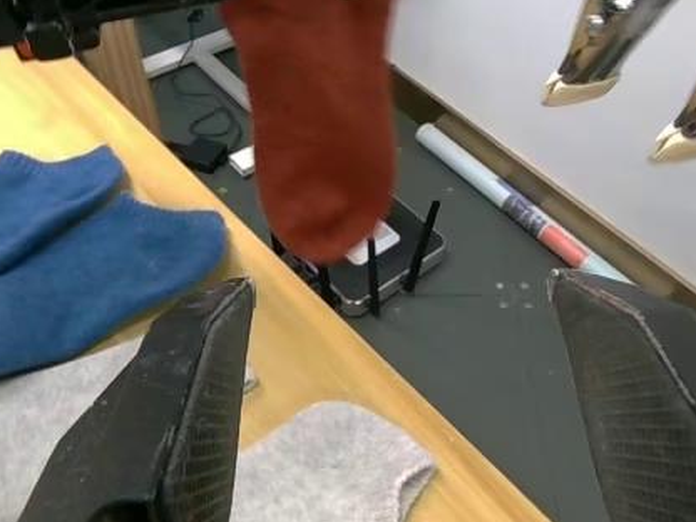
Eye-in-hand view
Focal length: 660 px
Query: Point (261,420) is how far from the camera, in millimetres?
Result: 314
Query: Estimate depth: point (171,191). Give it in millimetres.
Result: 413
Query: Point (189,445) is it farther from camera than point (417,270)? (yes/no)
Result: No.
